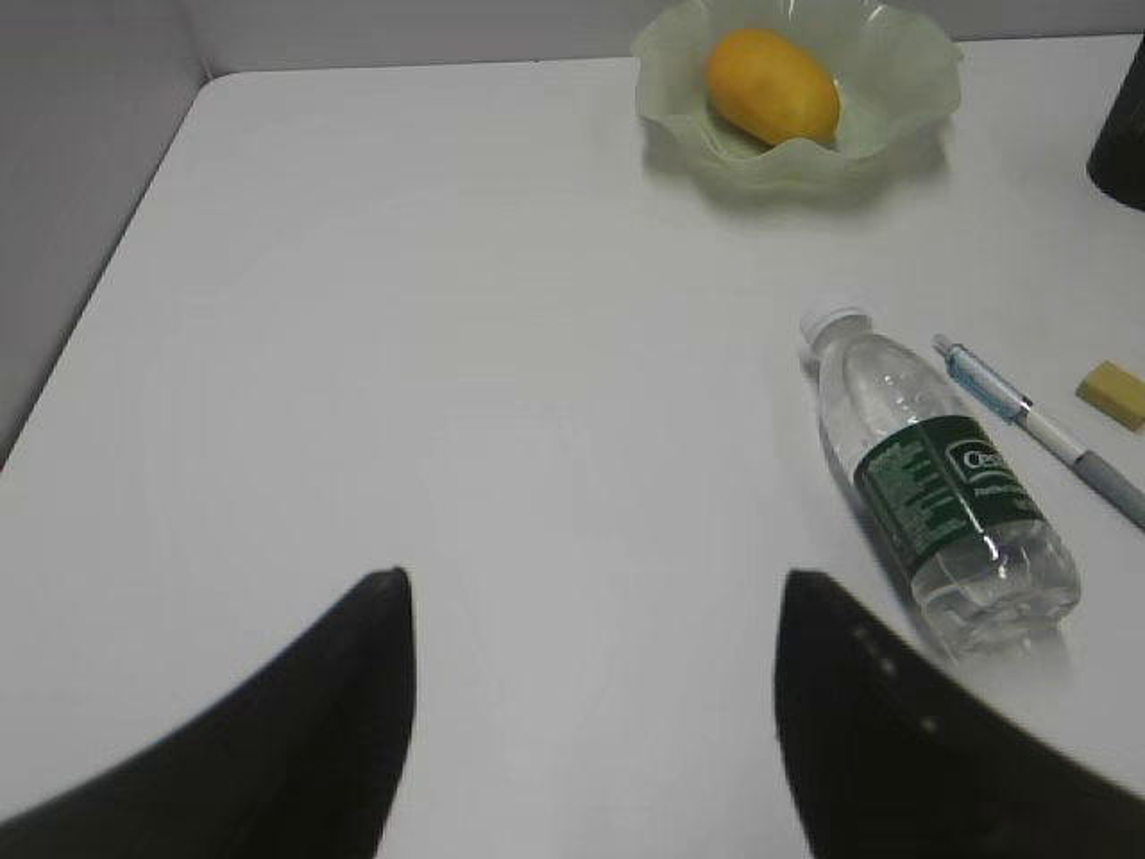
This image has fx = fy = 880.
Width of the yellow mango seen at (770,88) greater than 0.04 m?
Yes

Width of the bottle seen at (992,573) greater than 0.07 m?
No

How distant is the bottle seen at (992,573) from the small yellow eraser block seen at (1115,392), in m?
Approximately 0.162 m

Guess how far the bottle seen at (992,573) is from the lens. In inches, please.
Approximately 13.2 in

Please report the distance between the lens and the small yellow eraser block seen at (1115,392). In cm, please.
Approximately 43.4 cm

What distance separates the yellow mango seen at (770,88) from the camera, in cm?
Approximately 56.3 cm

